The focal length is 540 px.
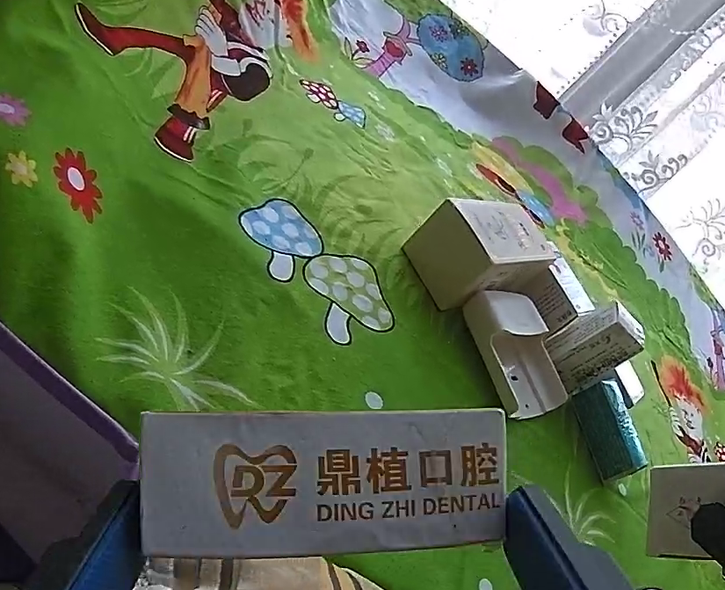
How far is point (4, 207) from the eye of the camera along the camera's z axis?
18.5 cm

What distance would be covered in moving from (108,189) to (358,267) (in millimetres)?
149

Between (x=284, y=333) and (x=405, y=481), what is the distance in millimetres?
158

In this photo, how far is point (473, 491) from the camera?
109 millimetres

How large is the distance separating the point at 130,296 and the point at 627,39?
28.91 inches

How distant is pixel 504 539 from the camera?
107 mm

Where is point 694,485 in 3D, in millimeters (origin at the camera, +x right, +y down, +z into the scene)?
(140, 75, 184)

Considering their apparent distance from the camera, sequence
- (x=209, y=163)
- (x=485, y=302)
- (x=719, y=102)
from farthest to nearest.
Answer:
(x=719, y=102) > (x=485, y=302) > (x=209, y=163)

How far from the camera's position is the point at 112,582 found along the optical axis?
0.08m

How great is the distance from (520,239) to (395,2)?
0.40 meters

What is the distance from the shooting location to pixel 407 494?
0.11 meters

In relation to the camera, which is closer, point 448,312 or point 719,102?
point 448,312

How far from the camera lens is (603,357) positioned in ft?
1.14

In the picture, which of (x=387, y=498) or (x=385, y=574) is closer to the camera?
(x=387, y=498)

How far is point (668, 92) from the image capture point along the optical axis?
644mm

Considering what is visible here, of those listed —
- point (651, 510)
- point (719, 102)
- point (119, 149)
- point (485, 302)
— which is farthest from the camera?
point (719, 102)

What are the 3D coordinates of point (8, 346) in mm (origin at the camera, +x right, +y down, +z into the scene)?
(-133, 17, 172)

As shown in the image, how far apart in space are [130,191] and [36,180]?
5.7 centimetres

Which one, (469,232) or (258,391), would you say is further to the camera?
(469,232)

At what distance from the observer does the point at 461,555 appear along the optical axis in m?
0.24

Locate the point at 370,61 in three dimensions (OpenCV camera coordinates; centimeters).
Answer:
(1.1, -24.3, 52.9)

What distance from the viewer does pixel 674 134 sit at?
25.80 inches

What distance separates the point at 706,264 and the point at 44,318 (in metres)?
0.86
